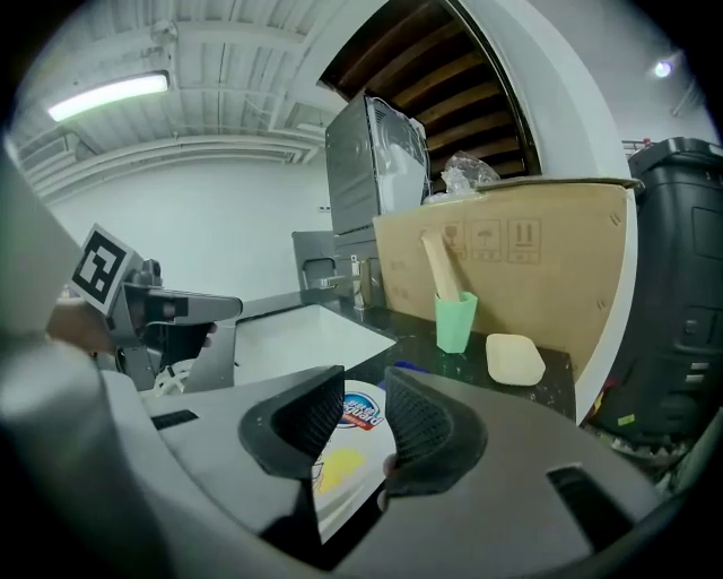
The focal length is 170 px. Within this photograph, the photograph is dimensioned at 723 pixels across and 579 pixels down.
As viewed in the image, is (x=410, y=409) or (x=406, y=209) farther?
(x=406, y=209)

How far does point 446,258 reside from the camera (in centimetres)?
28.2

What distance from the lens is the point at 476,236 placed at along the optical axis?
0.253m

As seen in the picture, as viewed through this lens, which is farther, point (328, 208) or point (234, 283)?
point (328, 208)

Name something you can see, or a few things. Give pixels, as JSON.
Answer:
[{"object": "bottle", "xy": [346, 442]}]

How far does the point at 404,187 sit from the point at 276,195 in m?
2.022

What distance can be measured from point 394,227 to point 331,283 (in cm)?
21.3

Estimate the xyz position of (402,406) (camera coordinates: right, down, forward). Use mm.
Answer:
(22, 70, 84)

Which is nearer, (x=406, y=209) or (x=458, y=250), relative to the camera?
(x=458, y=250)

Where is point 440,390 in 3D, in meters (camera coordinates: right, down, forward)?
(0.038, 0.054, 0.073)

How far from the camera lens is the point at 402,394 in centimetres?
8.6

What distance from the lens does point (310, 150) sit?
77.02 inches

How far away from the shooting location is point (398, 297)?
0.469 meters

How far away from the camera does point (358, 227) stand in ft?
3.052

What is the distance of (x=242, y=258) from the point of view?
1.874 meters

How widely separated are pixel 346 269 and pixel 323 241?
1491 millimetres

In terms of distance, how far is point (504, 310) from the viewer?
0.249 m

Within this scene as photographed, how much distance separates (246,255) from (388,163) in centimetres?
197.3
